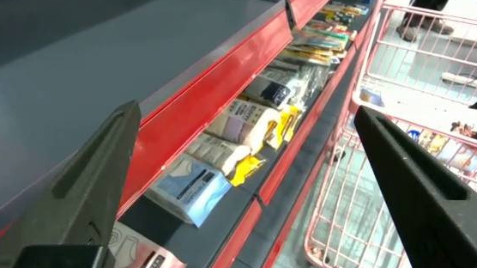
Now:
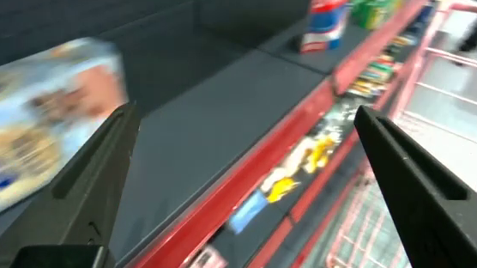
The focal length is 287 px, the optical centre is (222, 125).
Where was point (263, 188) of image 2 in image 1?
[225, 170]
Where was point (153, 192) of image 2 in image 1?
[13, 158]
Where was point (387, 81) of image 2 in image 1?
[345, 49]
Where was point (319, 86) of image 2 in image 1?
[272, 11]
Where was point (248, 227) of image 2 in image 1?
[211, 216]
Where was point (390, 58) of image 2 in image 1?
[344, 28]
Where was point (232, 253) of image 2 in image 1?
[194, 250]
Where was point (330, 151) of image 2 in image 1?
[296, 122]
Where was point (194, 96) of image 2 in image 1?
[103, 35]
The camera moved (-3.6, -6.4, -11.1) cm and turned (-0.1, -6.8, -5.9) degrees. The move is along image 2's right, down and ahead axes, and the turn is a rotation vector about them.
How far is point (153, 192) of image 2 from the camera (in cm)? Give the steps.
Same point in image 1: (13, 158)
Lens distortion: small
Corrected for the turn = (13, 158) rotated by (0.1, 6.8, 5.9) degrees = (59, 137)
Parallax in x = 59 − 153 = -94 px
Pixels from centre = 59 − 222 = -163 px
Depth = (focal length × move right − pixels from centre × move ahead) ÷ parallax = (287 × (-3.6) − (-163) × (-11.1)) ÷ (-94) = (-1033.2 − 1809.3) ÷ (-94) = -2842.5 ÷ (-94) = 30.2 cm
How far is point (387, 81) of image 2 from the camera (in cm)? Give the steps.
Same point in image 1: (345, 49)
Lens distortion: small
Corrected for the turn = (345, 49) rotated by (0.1, 6.8, 5.9) degrees = (396, 59)
Parallax in y = 59 − 81 = -22 px
Pixels from centre = 59 − 125 = -66 px
Depth = (focal length × move down − pixels from centre × move ahead) ÷ parallax = (287 × (-6.4) − (-66) × (-11.1)) ÷ (-22) = (-1836.8 − 732.6) ÷ (-22) = -2569.4 ÷ (-22) = 116.8 cm
